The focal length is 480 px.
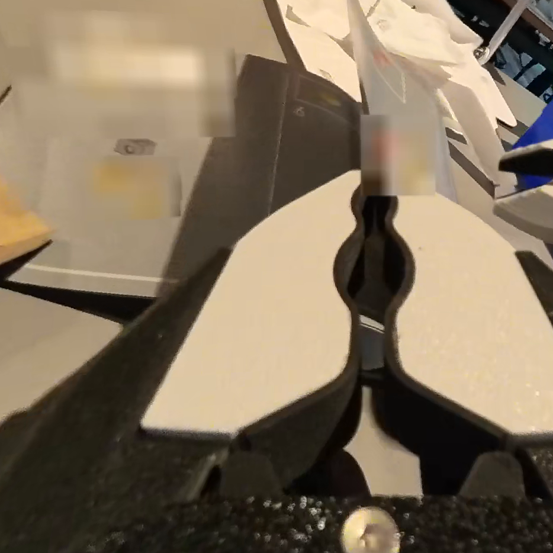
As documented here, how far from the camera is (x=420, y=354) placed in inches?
2.86

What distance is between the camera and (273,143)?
0.637 ft

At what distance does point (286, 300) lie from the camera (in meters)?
0.09

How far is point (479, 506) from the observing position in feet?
0.17

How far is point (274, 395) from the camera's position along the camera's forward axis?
0.07 meters

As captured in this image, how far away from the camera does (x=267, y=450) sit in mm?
70

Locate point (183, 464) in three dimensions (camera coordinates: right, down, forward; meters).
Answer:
(-0.010, 0.023, 0.067)

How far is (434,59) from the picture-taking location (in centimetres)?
31.7

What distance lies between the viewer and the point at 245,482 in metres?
0.06

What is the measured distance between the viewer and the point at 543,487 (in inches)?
2.20
